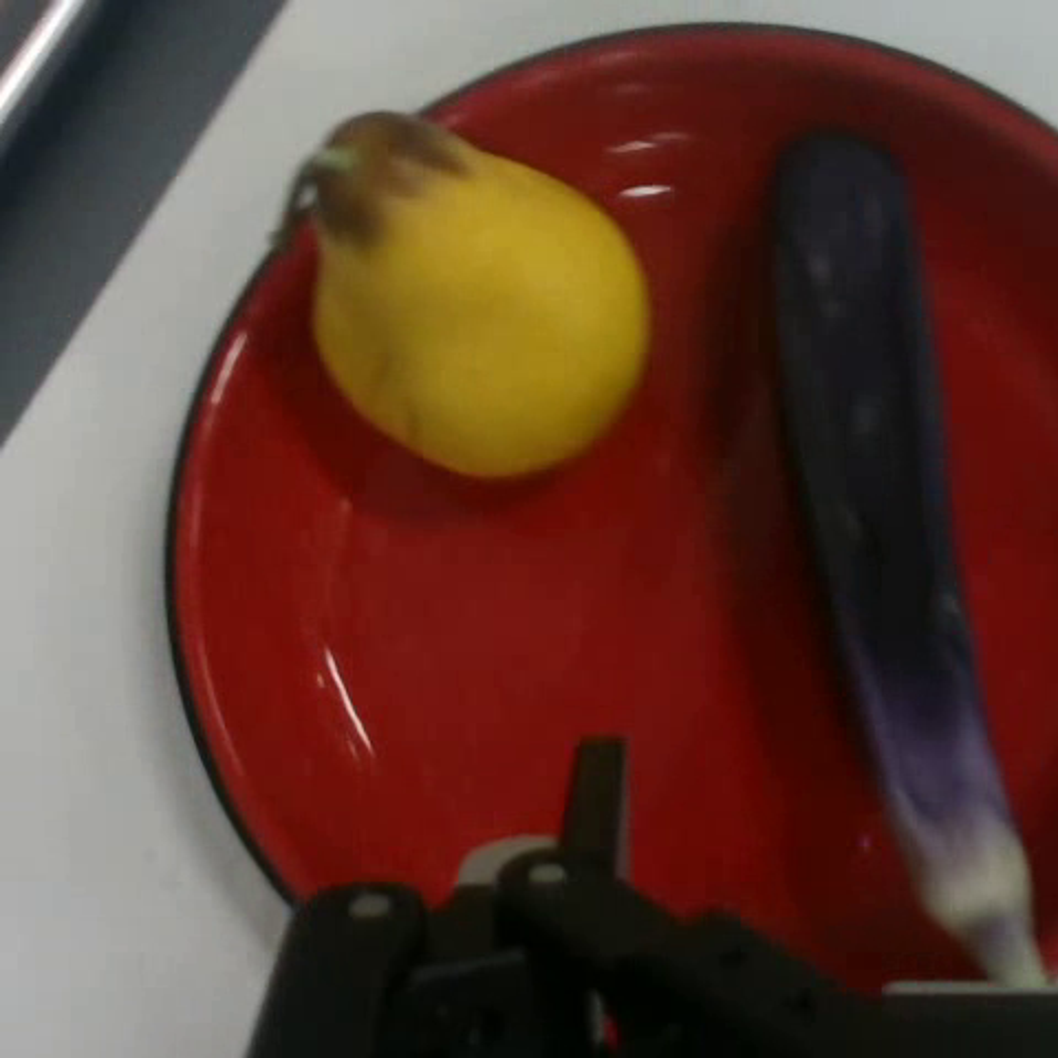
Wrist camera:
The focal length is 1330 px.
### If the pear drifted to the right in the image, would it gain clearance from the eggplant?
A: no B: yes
A

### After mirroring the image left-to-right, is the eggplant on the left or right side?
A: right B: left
B

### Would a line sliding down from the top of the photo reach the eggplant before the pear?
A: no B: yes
A

